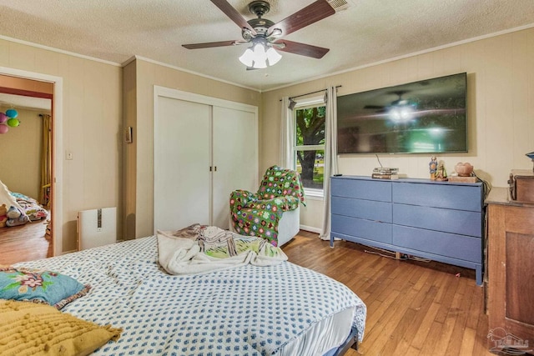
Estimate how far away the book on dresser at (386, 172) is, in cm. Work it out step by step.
Endpoints: (372, 172), (398, 174)
Physical span ~ 30.3 cm
Apparent span = sqrt((398 - 372)**2 + (174 - 172)**2) = 26 px
Focal length ~ 260 px
Depth = focal length * physical span / apparent span = 260 * 30.3 / 26 = 303.0 cm
